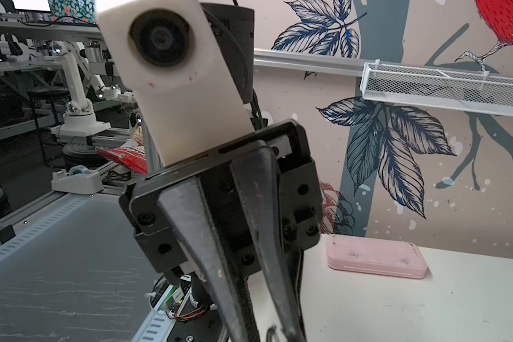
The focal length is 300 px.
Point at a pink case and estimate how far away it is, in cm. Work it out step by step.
Location: (357, 254)
Endpoints: (327, 251), (425, 262)
Apparent span = √((425 − 327)² + (262 − 251)²) = 99 px
True span ≈ 20.6 cm
Distance = focal length × true span / apparent span = 300 × 20.6 / 99 = 62.4 cm
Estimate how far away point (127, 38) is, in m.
0.099
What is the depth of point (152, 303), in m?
0.505
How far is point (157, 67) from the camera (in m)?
0.109
